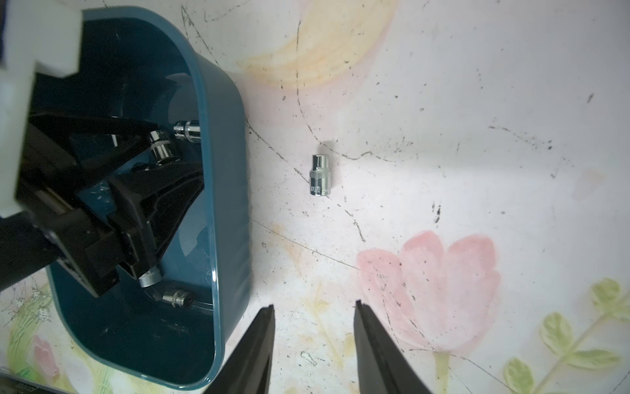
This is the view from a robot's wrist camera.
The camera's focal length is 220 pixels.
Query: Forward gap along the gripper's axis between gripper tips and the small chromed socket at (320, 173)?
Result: 0.093 m
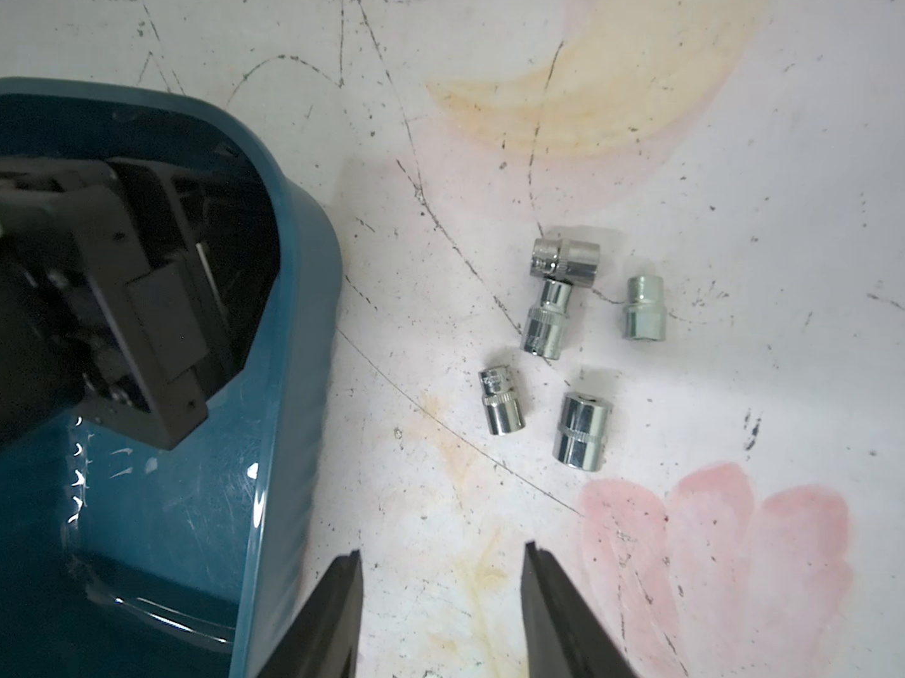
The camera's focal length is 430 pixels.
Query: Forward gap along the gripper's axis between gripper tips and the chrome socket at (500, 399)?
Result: 0.084 m
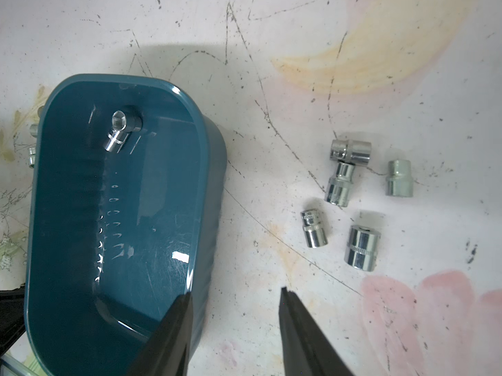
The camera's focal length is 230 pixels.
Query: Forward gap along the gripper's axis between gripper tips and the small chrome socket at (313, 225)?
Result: 0.078 m
